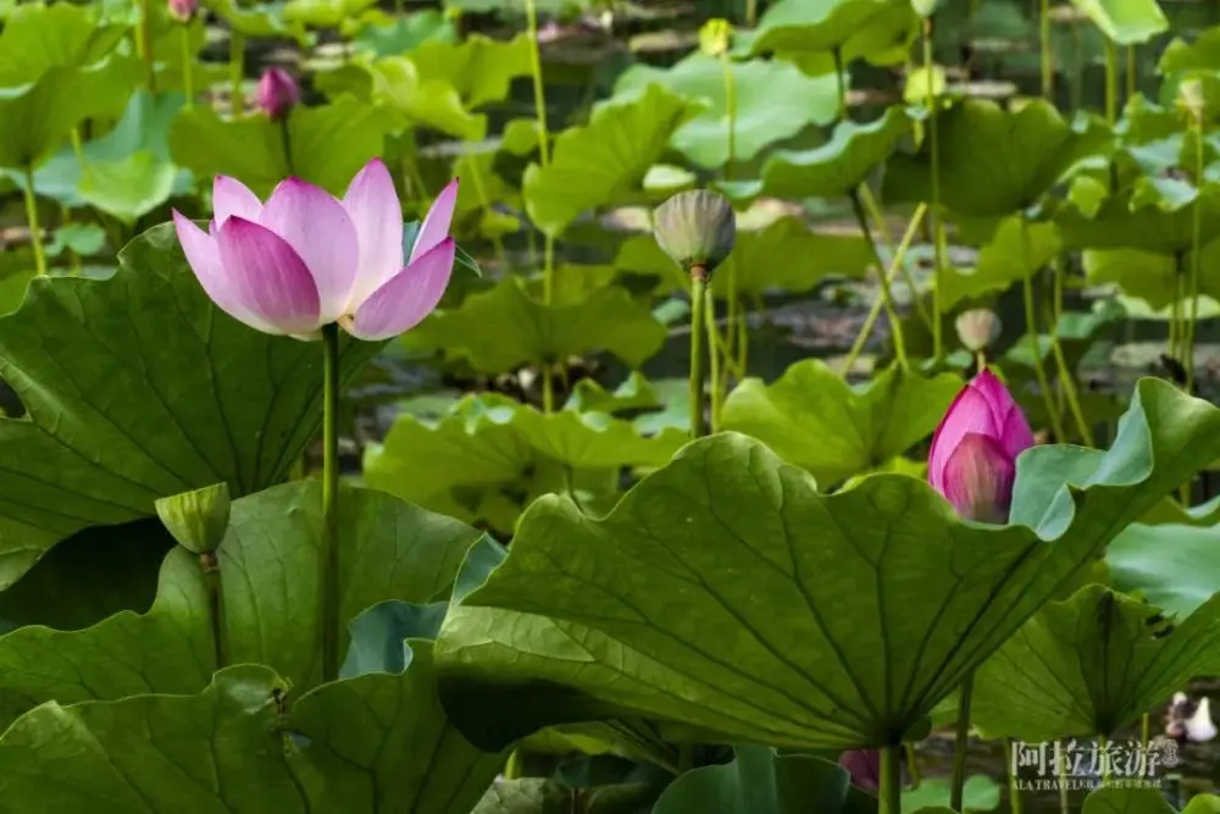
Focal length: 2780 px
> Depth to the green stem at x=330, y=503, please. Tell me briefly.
About 2.04 metres from the camera.
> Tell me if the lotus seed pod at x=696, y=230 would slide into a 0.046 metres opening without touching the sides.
No.
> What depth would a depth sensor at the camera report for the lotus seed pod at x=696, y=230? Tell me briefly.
Maybe 2.32 metres.
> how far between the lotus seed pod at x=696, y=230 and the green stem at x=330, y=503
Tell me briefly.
Around 0.45 metres.
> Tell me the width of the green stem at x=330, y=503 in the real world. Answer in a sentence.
I'd say 0.01 metres.
